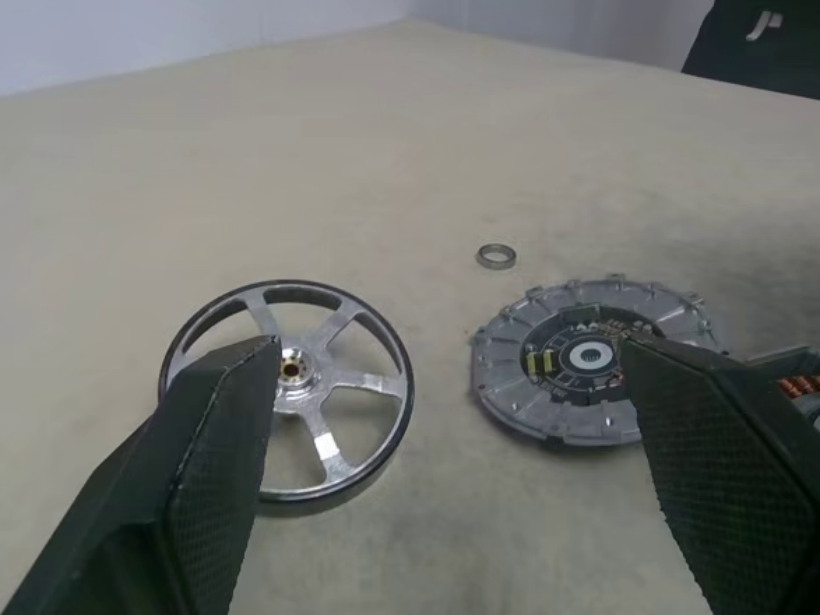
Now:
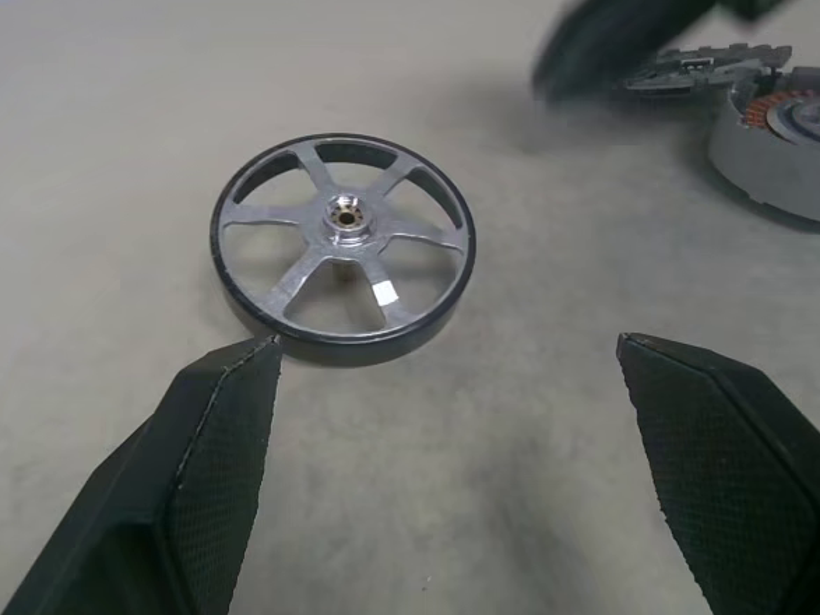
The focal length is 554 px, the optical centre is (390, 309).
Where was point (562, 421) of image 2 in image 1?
[494, 572]
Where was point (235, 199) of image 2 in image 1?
[183, 349]
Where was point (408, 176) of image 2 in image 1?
[352, 321]
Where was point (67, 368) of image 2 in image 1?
[7, 524]
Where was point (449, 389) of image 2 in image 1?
[387, 539]
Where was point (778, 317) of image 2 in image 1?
hidden
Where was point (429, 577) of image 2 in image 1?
out of view
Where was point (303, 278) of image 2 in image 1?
hidden
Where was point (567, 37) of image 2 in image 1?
moved
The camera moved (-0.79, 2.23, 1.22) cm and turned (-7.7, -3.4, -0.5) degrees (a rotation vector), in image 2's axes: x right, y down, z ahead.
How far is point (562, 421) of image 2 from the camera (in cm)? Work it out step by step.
Same point in image 1: (494, 572)
Lens distortion: small
Corrected for the turn = (494, 572) rotated by (7.7, 3.4, 0.5) degrees = (520, 489)
Parallax in y = 489 - 421 = 68 px
Pixels from centre = 489 - 309 = 180 px
Depth = (focal length * move down - pixels from centre * move ahead) / parallax = (554 * 2.23 - 180 * 1.22) / 68 = (1235.42 - 219.6) / 68 = 1015.82 / 68 = 14.9 cm
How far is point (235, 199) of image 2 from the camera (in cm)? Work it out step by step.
Same point in image 1: (183, 349)
Lens distortion: small
Corrected for the turn = (183, 349) rotated by (7.7, 3.4, 0.5) degrees = (220, 273)
Parallax in y = 273 - 199 = 74 px
Pixels from centre = 273 - 309 = -36 px
Depth = (focal length * move down - pixels from centre * move ahead) / parallax = (554 * 2.23 - (-36) * 1.22) / 74 = (1235.42 - (-43.92)) / 74 = 1279.34 / 74 = 17.3 cm
